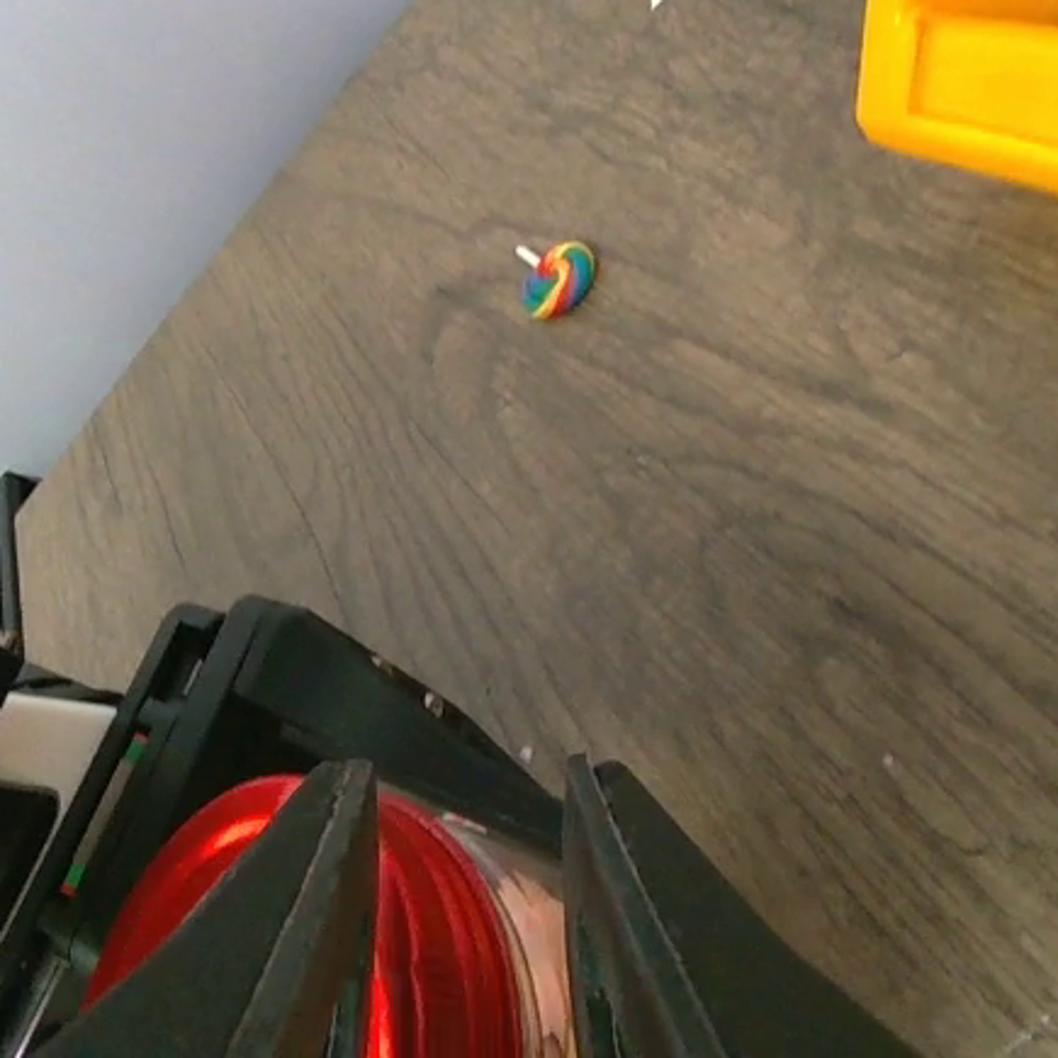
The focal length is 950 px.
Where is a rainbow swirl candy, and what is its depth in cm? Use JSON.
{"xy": [558, 285], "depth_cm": 30.8}
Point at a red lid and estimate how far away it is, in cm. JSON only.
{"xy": [443, 978], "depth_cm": 9.7}
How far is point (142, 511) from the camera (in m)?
0.46
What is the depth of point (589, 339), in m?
0.30
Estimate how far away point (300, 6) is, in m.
0.54
